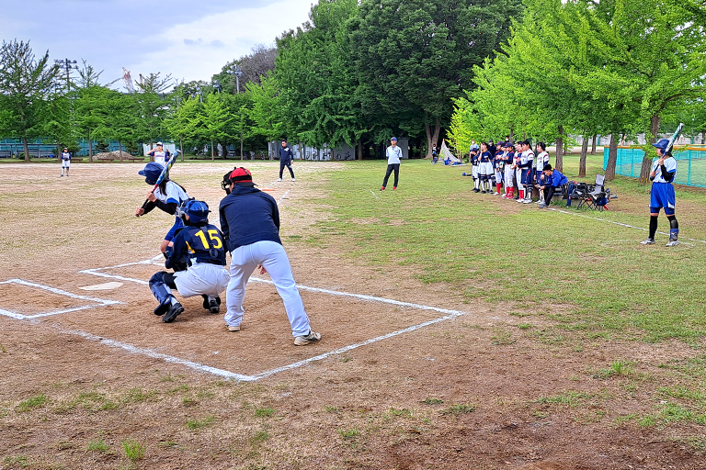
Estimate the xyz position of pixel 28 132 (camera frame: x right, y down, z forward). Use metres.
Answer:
(-34.72, -10.95, 64.38)

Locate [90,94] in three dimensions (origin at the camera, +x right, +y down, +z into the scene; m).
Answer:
(-30.35, -16.32, 69.69)

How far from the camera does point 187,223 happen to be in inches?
298

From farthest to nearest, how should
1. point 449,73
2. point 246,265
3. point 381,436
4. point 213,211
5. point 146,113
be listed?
point 146,113 > point 449,73 > point 213,211 > point 246,265 > point 381,436

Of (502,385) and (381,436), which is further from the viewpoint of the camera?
(502,385)

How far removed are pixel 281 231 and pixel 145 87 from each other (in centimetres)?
6477

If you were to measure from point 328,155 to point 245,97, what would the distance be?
42.3ft

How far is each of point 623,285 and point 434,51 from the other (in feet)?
165

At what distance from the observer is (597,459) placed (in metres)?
4.11

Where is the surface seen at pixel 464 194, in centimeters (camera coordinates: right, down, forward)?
(463, -169, 2495)

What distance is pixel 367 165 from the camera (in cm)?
5366

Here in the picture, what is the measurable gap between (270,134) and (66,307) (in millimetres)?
65004

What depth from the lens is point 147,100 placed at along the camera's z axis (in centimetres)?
7175

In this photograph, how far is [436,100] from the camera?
5806 cm

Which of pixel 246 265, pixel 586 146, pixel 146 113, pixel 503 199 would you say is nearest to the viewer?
pixel 246 265

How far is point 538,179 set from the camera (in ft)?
70.1

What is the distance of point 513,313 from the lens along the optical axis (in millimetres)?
7672

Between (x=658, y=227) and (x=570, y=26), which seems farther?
(x=570, y=26)

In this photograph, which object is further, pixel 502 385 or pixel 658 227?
pixel 658 227

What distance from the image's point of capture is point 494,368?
19.0ft

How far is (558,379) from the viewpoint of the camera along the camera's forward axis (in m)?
5.48

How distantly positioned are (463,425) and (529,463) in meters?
0.66

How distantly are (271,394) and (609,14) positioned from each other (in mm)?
26260
